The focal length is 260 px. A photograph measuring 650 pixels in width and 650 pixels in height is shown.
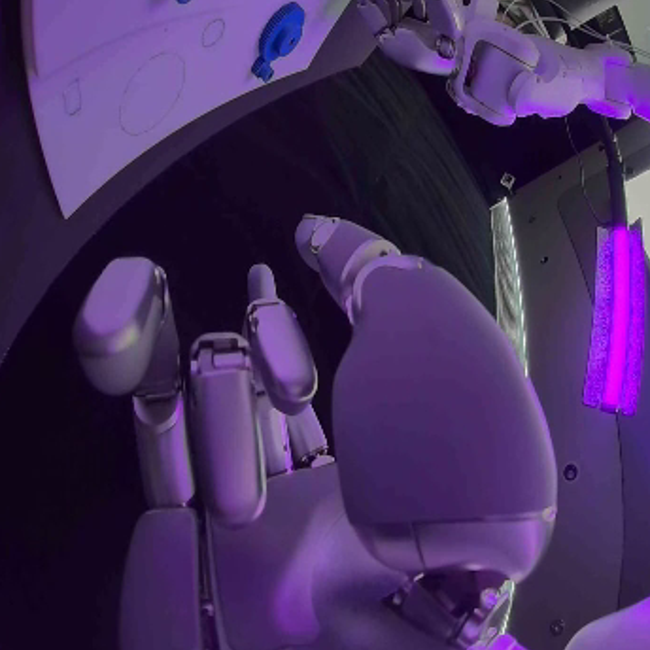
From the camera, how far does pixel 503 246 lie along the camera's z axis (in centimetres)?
261.1

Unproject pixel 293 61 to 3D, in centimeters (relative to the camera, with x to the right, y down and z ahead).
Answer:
(-5.0, -31.5, 29.9)

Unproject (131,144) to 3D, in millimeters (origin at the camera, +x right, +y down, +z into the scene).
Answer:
(-169, -123, 161)

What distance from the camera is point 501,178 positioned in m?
2.730

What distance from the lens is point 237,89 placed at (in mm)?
242

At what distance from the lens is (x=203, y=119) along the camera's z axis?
265mm

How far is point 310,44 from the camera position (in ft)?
0.946

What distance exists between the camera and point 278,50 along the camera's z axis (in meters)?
0.214

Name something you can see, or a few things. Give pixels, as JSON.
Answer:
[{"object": "glowing purple light bar", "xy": [613, 316]}]

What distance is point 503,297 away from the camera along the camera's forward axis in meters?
2.368

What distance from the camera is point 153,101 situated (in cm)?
14.9
